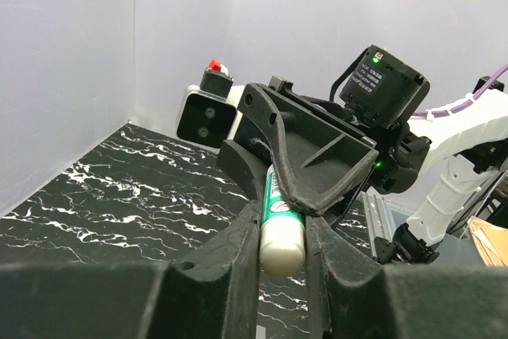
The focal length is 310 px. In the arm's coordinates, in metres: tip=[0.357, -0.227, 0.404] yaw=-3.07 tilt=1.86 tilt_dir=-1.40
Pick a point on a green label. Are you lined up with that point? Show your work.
Green label: at (275, 206)
Spot straight below the gripper: (283, 208)
Offset right in the image ≈ -0.007 m
Offset up in the image ≈ -0.016 m
Image right, in the arm's axes = (cos(yaw), sin(yaw)) = (cos(-3.07), sin(-3.07)) = (-0.997, -0.072)
Image up, in the arm's axes = (-sin(yaw), cos(yaw)) = (0.072, -0.997)
Move = offset right * image right + offset up * image up = -0.007 * (-0.997, -0.072) + (-0.016) * (0.072, -0.997) = (0.006, 0.016) m
Goal = tip + move = (0.357, -0.227) + (0.006, 0.016) = (0.363, -0.211) m
Length of the move = sqrt(0.006^2 + 0.016^2) = 0.017 m
Lined up (within 0.02 m)? 0.017 < 0.02, so yes
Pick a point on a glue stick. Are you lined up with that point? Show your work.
Glue stick: at (281, 254)
Spot straight below the gripper: (283, 208)
Offset right in the image ≈ -0.004 m
Offset up in the image ≈ -0.040 m
Image right, in the arm's axes = (cos(yaw), sin(yaw)) = (cos(-3.07), sin(-3.07)) = (-0.997, -0.072)
Image up, in the arm's axes = (-sin(yaw), cos(yaw)) = (0.072, -0.997)
Move = offset right * image right + offset up * image up = -0.004 * (-0.997, -0.072) + (-0.040) * (0.072, -0.997) = (0.001, 0.040) m
Goal = tip + move = (0.357, -0.227) + (0.001, 0.040) = (0.358, -0.187) m
Length of the move = sqrt(0.001^2 + 0.040^2) = 0.040 m
Lined up (within 0.02 m)? 0.040 >= 0.02, so no
